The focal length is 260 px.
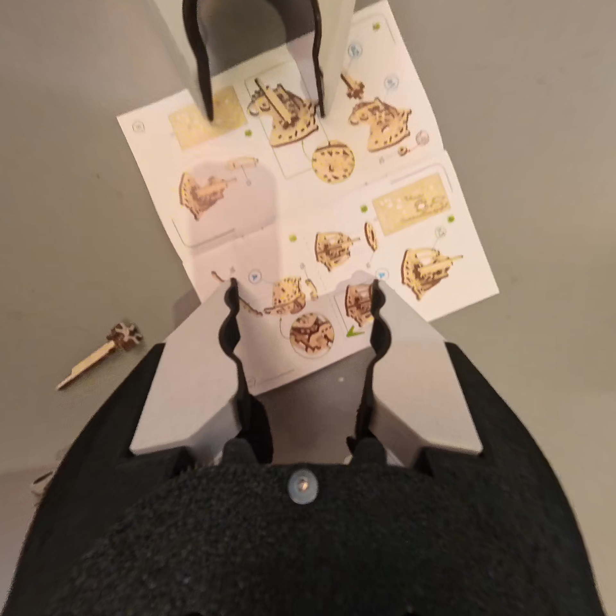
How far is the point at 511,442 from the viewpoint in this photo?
6.0cm

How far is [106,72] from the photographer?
0.478 feet

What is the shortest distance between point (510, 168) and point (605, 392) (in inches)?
5.74

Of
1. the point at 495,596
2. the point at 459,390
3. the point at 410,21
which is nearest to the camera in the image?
the point at 495,596

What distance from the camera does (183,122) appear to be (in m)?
0.147

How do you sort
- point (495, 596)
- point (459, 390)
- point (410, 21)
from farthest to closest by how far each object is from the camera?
point (410, 21), point (459, 390), point (495, 596)

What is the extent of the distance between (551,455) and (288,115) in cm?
25.7

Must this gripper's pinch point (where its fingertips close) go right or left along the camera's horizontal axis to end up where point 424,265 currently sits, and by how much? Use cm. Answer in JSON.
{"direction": "right", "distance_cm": 7.0}

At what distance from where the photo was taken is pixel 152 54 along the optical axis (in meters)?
0.145

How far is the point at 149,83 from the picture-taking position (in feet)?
0.479

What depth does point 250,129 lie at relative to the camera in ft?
0.485

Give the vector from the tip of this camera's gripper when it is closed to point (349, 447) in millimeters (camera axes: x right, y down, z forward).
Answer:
(26, 100, 5)

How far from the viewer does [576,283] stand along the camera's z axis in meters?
0.152

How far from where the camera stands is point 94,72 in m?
0.146

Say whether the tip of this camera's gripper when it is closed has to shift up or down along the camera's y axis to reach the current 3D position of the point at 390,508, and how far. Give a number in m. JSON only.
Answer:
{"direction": "down", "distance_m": 0.051}

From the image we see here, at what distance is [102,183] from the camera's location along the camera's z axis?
0.490 feet

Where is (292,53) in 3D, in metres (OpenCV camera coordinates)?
(-0.009, -0.143, 0.145)

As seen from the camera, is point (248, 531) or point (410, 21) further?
point (410, 21)

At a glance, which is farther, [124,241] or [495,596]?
[124,241]

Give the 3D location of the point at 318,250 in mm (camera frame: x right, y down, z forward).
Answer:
(6, -34, 152)

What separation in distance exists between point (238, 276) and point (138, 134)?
3.85 inches

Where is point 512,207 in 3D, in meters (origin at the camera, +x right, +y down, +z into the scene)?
(0.119, -0.058, 0.150)

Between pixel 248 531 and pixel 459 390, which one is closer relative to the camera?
pixel 248 531

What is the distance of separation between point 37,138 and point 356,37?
190 millimetres

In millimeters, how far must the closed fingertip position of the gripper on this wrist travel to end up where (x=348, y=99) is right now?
106

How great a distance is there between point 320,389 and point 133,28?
0.231 meters

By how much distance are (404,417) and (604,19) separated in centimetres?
24.7
